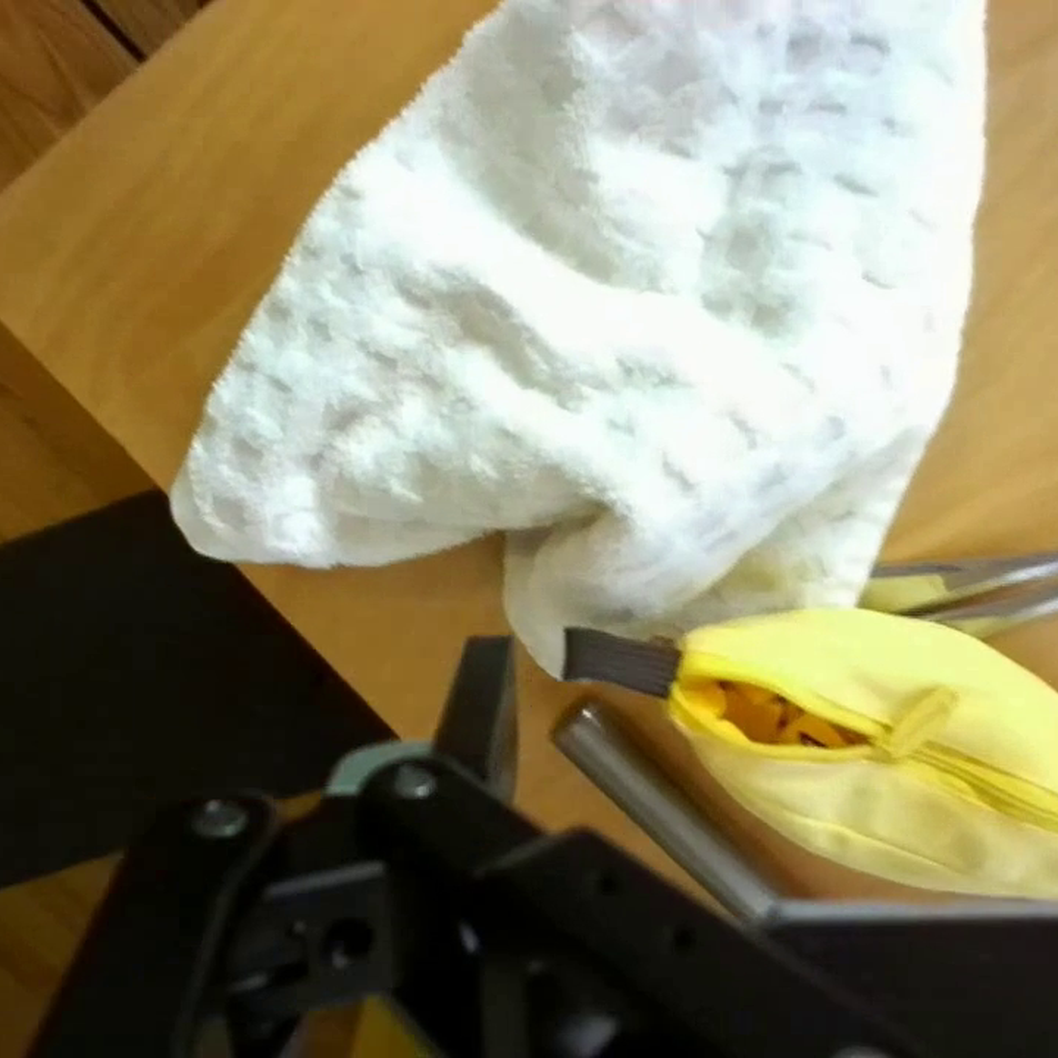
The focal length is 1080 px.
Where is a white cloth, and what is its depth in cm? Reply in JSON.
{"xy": [598, 347], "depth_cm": 27.1}
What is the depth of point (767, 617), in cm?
32.9
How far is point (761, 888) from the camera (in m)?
0.39
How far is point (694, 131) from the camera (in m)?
0.28
